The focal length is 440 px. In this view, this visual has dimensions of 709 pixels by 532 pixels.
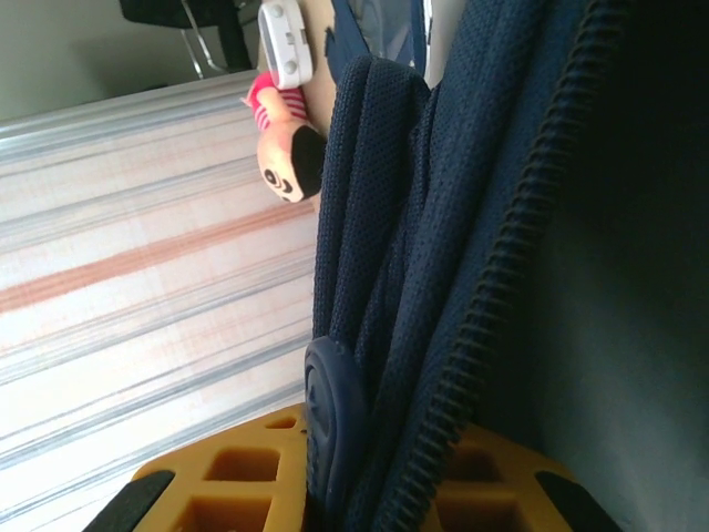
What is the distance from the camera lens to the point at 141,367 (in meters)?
0.690

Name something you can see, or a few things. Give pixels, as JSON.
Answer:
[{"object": "navy mesh strap", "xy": [355, 222]}]

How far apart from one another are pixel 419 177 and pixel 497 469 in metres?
0.046

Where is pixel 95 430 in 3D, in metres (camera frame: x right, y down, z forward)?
(-0.390, 0.254, 0.658)

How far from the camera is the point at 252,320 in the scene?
0.746 m

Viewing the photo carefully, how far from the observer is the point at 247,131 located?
0.803m

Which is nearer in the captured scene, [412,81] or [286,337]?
[412,81]

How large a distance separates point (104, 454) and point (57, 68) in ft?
8.991

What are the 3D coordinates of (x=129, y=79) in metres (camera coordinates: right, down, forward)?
(-1.463, -1.208, 2.841)

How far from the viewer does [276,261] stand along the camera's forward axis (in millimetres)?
774

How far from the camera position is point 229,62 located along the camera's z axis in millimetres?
2640

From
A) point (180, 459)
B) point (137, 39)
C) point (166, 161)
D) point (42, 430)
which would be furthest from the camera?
point (137, 39)

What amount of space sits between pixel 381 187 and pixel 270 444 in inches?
1.82

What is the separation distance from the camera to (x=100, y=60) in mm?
2640

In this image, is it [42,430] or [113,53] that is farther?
[113,53]

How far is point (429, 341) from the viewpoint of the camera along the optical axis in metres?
0.057

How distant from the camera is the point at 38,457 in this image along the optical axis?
2.079 ft

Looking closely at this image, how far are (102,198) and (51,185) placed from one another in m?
0.077
